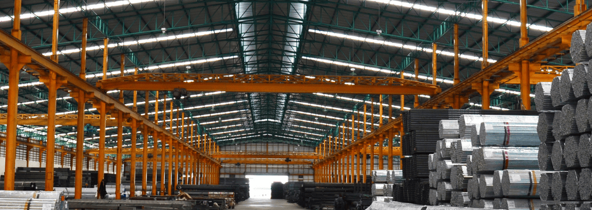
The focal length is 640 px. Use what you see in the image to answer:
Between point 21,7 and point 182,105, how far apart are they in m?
19.1

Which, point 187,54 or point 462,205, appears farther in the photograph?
point 187,54

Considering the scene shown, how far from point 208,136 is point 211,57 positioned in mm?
30975

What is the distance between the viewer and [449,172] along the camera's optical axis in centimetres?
1109

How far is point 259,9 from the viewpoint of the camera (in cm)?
2869

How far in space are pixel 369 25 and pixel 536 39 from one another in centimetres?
1367

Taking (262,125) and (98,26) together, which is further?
(262,125)

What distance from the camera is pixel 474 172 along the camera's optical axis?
9.86 m

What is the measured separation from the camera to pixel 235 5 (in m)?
27.3

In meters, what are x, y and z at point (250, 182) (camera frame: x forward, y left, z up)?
(73.16, 5.19, -8.89)

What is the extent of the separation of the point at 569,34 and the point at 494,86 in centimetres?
624

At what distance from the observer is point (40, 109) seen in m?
42.3

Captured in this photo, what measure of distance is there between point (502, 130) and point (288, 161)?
51.6 m

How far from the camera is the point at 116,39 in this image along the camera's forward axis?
27876 millimetres

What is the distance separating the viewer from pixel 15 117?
1447 centimetres

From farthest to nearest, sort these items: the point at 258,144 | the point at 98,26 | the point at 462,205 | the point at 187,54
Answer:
the point at 258,144 → the point at 187,54 → the point at 98,26 → the point at 462,205

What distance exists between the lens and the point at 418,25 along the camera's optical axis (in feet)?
88.8

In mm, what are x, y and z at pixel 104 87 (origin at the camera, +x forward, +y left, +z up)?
(23485, 7060, 633)

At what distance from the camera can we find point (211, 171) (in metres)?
64.8

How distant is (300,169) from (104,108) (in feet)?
164

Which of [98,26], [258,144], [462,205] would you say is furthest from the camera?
[258,144]

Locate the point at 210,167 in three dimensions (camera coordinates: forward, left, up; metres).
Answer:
(64.57, 8.68, -6.29)

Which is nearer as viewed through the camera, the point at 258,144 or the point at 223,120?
the point at 223,120
